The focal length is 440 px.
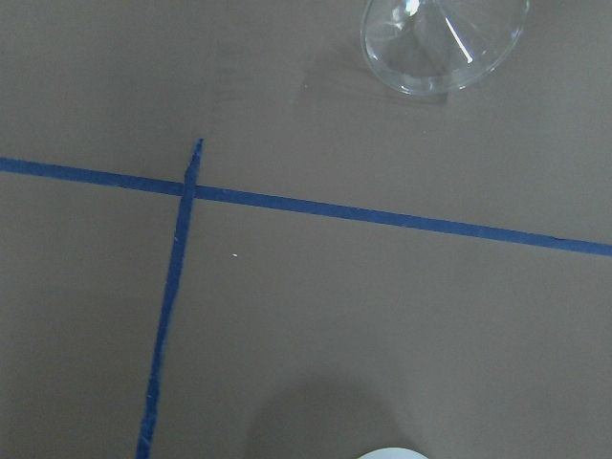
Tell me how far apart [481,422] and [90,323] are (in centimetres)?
29.9

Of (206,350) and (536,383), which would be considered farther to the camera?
(536,383)

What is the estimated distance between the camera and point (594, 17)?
0.389 meters

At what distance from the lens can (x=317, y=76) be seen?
34.7 centimetres

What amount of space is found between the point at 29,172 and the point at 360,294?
252 millimetres

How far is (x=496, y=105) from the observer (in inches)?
14.45

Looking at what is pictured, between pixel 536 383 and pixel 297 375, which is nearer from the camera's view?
pixel 297 375

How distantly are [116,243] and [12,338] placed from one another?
0.092m

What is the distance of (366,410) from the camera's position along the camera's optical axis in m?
0.331

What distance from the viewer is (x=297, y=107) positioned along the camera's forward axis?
13.47 inches

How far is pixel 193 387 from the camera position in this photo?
1.034 feet

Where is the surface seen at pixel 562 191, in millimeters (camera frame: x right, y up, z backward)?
(213, 34, -369)

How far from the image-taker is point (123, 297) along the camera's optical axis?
1.026ft

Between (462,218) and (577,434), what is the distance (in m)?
0.196

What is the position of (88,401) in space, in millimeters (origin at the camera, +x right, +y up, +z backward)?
(-149, -116, -304)

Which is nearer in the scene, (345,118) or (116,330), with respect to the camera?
(116,330)

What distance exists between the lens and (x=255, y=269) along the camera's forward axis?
0.328 m

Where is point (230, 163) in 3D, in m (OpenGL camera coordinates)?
(-0.056, 0.051, -0.331)

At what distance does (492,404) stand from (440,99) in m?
0.244

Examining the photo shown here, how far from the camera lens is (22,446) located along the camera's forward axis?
0.296 meters

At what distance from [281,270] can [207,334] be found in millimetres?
70
